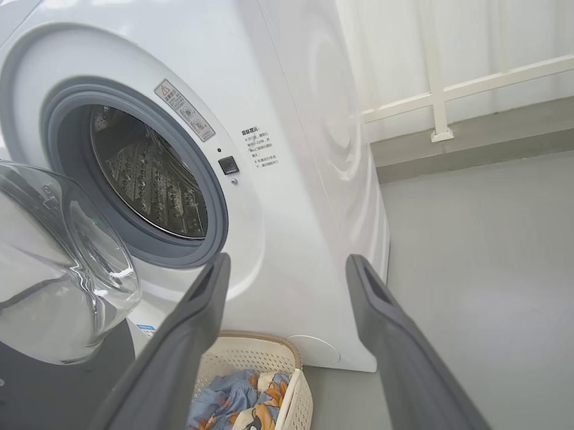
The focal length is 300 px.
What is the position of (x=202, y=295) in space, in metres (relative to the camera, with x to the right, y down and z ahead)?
(-0.025, 0.024, 0.084)

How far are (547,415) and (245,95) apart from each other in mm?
603

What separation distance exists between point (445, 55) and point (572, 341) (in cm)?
96.0

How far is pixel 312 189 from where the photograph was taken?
0.362 metres

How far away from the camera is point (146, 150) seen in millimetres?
805

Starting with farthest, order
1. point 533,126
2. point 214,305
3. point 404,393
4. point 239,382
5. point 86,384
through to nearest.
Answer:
point 533,126, point 239,382, point 86,384, point 214,305, point 404,393

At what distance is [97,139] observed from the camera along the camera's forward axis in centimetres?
56.7

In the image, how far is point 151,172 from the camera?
0.799 m

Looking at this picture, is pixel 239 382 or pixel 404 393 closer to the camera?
pixel 404 393

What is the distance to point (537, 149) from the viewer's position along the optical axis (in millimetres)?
940

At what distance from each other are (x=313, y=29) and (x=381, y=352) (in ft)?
1.568

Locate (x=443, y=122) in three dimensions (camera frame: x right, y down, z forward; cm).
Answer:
(56.7, -33.6, 110.3)

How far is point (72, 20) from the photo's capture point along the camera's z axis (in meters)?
0.320

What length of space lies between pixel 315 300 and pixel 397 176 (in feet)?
2.736

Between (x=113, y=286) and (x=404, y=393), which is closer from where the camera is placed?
(x=404, y=393)

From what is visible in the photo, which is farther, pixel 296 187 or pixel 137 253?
pixel 137 253

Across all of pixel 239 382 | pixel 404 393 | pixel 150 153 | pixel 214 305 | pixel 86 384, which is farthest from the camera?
pixel 150 153

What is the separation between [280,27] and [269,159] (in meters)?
0.143

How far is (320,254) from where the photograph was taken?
394 mm

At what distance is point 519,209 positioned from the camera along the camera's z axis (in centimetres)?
78.1

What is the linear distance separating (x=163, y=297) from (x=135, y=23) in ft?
1.588

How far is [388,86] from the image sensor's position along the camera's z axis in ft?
3.834

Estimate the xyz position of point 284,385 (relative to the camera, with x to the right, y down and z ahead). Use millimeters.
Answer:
(-6, 316, 519)
